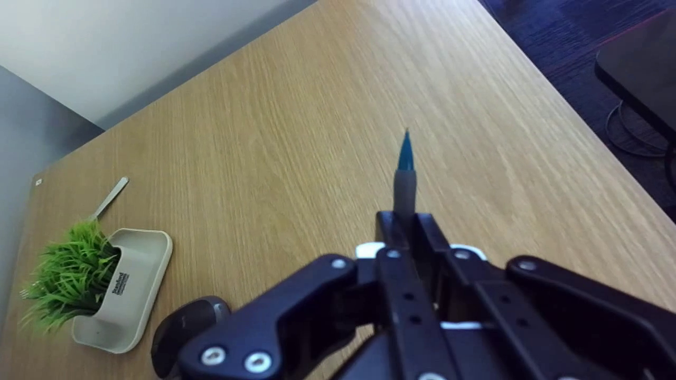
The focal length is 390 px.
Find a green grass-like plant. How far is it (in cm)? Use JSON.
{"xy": [68, 274], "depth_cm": 38.6}
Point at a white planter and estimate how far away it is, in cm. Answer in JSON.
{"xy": [116, 295], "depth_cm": 42.0}
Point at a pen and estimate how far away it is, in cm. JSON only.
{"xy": [405, 187], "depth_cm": 15.7}
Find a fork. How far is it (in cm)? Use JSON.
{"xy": [110, 196], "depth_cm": 55.2}
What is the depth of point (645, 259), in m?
0.27
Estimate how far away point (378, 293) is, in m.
0.12
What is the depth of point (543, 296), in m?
0.11
